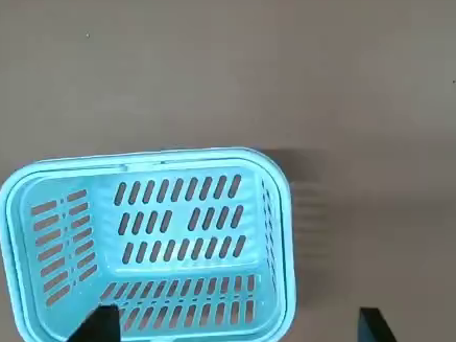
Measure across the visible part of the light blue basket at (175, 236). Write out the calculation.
True size ≈ 32.1 cm
Edges: (4, 264), (291, 246)
Size in the image = √((291 − 4)² + (264 − 246)²) = 288 px
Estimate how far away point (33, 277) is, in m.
0.473
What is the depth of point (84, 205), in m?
0.590
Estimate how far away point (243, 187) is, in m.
0.614
